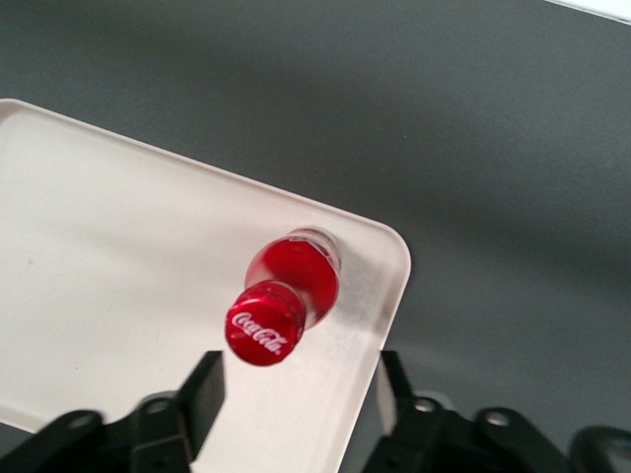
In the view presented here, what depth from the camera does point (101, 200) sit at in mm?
320

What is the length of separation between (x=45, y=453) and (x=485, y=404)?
0.326 metres

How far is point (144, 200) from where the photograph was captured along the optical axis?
31.9 cm

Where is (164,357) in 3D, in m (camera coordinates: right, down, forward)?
(-0.134, 0.104, 0.325)

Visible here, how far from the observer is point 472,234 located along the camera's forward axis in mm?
314

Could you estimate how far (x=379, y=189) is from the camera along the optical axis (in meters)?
0.314

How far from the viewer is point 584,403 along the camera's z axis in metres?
0.321

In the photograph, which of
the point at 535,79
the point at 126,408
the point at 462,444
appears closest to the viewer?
the point at 462,444

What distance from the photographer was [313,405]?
0.325 metres

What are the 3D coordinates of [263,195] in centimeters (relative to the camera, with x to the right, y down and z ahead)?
(-4.7, -3.4, 31.6)

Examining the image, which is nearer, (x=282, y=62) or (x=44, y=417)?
(x=282, y=62)

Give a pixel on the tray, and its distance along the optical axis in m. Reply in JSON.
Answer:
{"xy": [119, 247], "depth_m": 0.322}

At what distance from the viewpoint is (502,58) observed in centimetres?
30.7

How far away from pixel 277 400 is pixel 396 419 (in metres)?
0.250

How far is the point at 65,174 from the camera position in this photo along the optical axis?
0.320 meters

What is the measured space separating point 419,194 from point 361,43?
5.20 inches

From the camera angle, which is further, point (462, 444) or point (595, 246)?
point (595, 246)

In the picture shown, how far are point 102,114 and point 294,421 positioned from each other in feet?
1.008
